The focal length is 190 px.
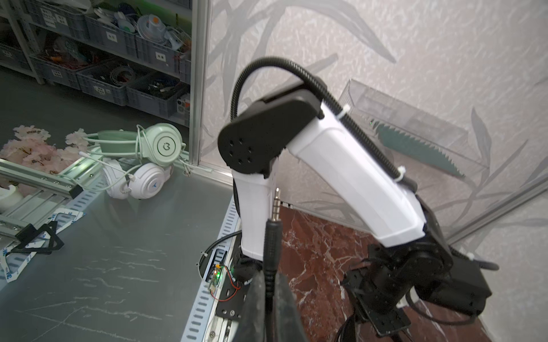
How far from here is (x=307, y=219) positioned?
2.202 ft

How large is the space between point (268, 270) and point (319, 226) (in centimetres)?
61.9

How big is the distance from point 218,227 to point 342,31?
1.816 ft

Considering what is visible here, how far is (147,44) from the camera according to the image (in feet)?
5.140

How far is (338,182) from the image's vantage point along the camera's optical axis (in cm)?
22.1

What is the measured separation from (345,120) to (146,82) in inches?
96.58

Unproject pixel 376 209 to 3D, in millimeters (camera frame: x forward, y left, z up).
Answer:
(224, -127, -40)

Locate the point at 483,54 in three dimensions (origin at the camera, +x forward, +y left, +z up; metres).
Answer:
(0.419, -0.469, 0.241)

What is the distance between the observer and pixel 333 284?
539mm

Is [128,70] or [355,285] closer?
[355,285]

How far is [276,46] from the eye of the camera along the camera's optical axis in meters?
0.468

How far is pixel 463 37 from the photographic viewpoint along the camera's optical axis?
0.407 meters

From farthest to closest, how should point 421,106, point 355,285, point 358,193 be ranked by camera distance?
point 421,106
point 355,285
point 358,193

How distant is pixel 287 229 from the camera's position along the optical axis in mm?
622

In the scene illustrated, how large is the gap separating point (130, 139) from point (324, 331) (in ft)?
2.148

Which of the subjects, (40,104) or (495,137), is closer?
(495,137)

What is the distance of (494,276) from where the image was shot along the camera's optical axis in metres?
0.622
